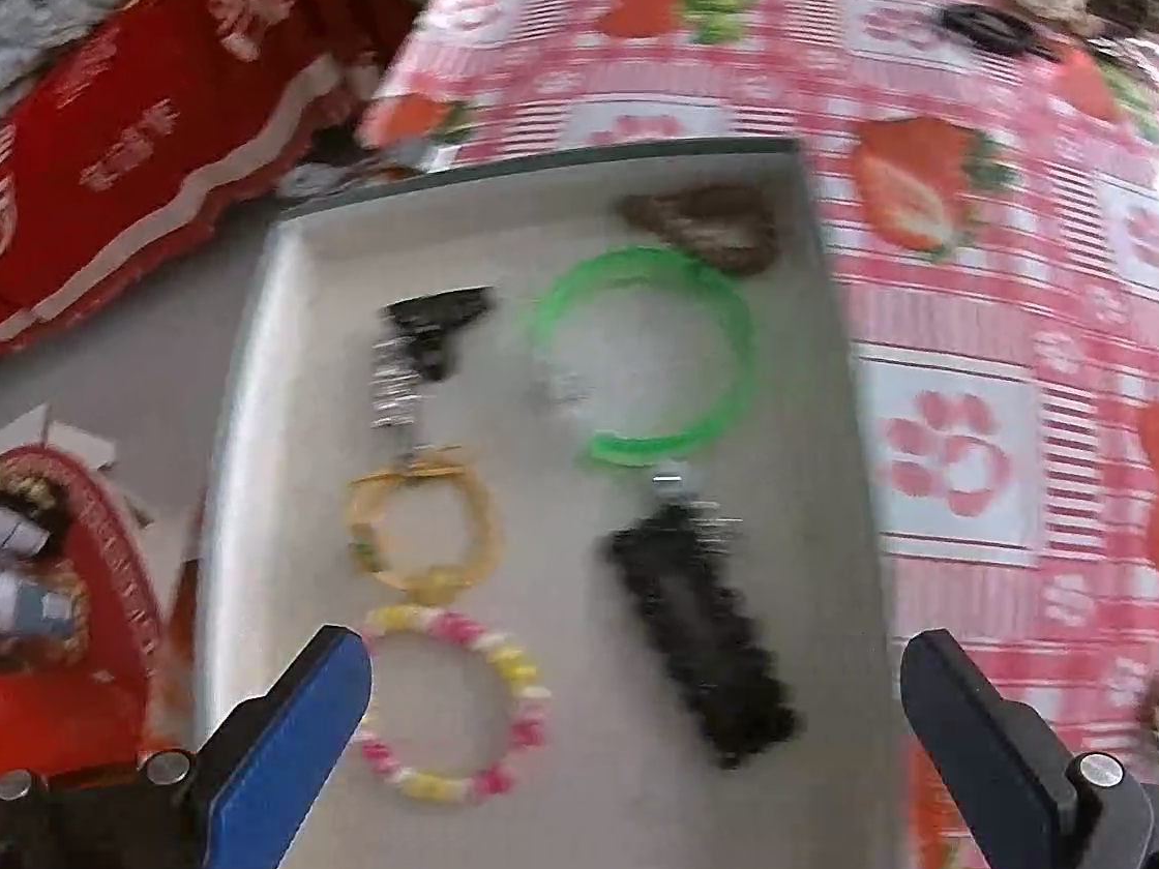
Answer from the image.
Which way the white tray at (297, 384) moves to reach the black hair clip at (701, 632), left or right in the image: right.
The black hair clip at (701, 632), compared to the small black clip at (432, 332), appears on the right side in the image.
